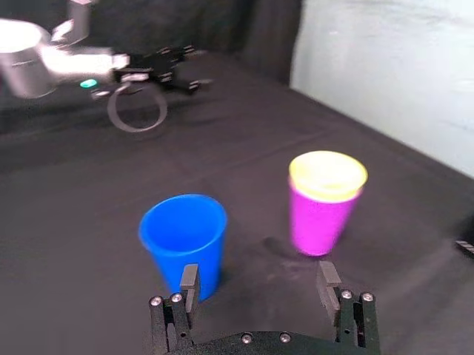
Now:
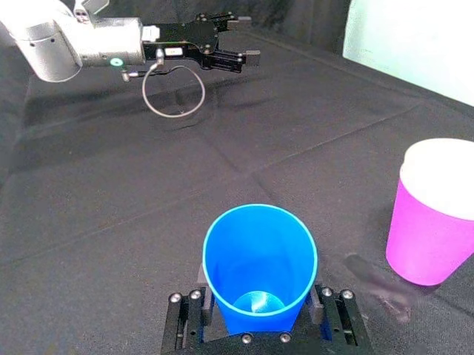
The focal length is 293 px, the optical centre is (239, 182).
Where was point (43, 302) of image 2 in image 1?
[25, 273]
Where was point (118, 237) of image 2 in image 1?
[88, 226]
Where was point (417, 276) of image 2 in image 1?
[310, 249]
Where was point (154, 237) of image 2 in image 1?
[118, 226]
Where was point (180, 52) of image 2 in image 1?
[144, 77]
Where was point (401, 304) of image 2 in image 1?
[296, 268]
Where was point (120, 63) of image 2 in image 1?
[94, 83]
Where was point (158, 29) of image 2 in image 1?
[126, 58]
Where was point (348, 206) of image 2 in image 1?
[272, 203]
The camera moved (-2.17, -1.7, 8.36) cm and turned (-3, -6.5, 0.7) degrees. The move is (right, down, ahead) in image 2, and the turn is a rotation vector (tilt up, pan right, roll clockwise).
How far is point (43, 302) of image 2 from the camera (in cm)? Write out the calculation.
In image 1: (25, 273)
Lens distortion: small
Without the rotation = (25, 273) rotated by (3, 6.5, -0.7) degrees = (76, 253)
Parallax in y = 253 - 302 = -49 px
Pixels from centre = 253 - 182 = 71 px
Depth = (focal length * move down - pixels from centre * move ahead) / parallax = (293 * (-1.7) - 71 * 8.36) / (-49) = (-498.1 - 593.56) / (-49) = -1091.66 / (-49) = 22.3 cm
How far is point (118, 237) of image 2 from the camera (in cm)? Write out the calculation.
In image 1: (88, 226)
Lens distortion: small
Without the rotation = (88, 226) rotated by (3, 6.5, -0.7) degrees = (129, 210)
Parallax in y = 210 - 237 = -27 px
Pixels from centre = 210 - 182 = 28 px
Depth = (focal length * move down - pixels from centre * move ahead) / parallax = (293 * (-1.7) - 28 * 8.36) / (-27) = (-498.1 - 234.08) / (-27) = -732.18 / (-27) = 27.1 cm
